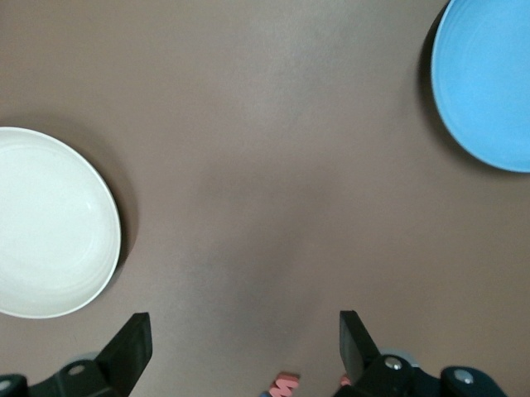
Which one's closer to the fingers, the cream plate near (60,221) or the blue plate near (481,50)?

The cream plate

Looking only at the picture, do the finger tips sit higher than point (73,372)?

Yes

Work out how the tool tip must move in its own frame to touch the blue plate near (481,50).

21.1 cm to the right; 18.2 cm up; 14.9 cm forward

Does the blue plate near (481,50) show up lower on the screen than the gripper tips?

No

